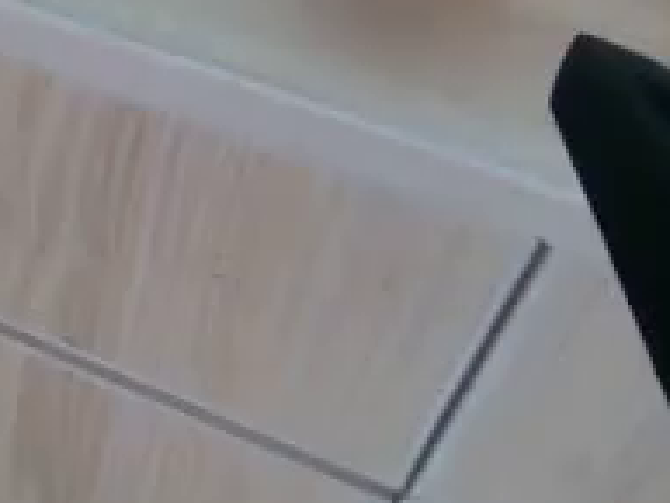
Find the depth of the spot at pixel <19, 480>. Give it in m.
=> 0.534
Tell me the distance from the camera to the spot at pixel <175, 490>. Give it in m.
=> 0.497
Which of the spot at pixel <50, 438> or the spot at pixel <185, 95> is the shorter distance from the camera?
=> spot at pixel <185, 95>
